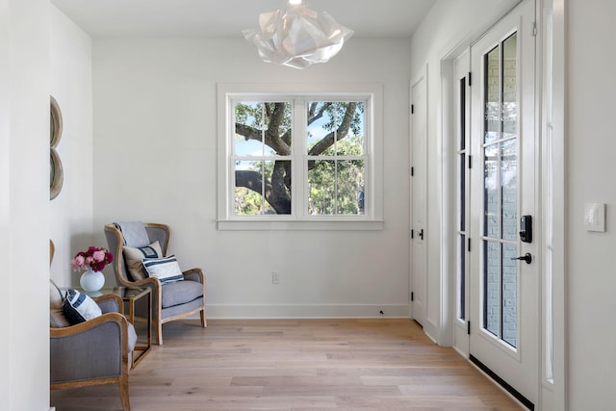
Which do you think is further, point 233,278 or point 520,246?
point 233,278

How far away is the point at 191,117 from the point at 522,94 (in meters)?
3.19

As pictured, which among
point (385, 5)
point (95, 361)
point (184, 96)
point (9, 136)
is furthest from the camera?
point (184, 96)

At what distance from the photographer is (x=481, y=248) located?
124 inches

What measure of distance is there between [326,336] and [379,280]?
0.97m

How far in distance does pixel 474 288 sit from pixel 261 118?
276cm

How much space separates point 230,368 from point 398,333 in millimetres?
1639

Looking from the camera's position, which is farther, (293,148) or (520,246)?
(293,148)

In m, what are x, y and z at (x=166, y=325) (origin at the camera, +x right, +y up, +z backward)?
(-1.38, -1.17, -4.44)

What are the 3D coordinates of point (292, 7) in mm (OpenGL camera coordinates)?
(-94, 1173, -2713)

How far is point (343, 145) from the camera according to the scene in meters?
4.86

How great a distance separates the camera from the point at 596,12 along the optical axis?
1.77m

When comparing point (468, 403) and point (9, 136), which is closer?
point (9, 136)

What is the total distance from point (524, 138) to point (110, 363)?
2.61m

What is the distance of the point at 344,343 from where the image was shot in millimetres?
3855

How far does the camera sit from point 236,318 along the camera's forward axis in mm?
4680

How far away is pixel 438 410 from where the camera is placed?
257 centimetres

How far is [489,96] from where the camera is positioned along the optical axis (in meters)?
3.06

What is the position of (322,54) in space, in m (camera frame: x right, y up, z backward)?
(0.09, 0.93, -2.82)

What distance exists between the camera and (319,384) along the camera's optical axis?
295 centimetres

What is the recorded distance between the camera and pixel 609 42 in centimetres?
171

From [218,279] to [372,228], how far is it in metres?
1.66

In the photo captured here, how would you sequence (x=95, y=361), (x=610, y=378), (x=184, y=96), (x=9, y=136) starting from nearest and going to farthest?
(x=610, y=378), (x=9, y=136), (x=95, y=361), (x=184, y=96)
